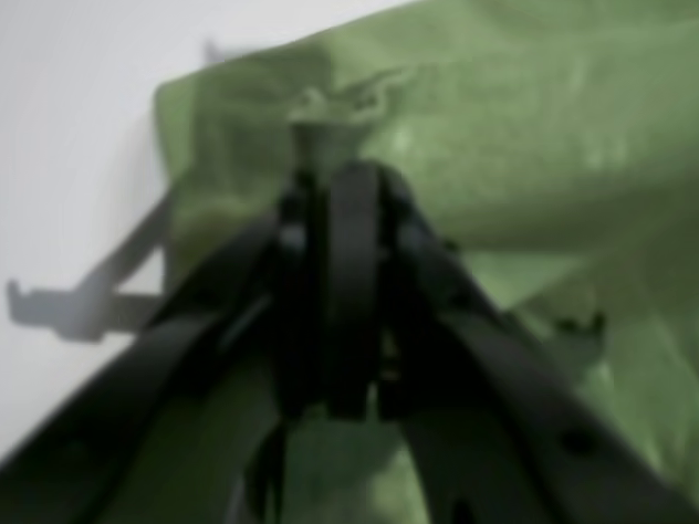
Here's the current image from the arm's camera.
From the camera's viewpoint, the farther of pixel x=687, y=7 and pixel x=18, y=321 is pixel x=18, y=321.
Pixel x=363, y=51 lies at roughly nineteen centimetres from the camera.
The straight-line distance between pixel x=74, y=229 and pixel x=154, y=59 is six centimetres.
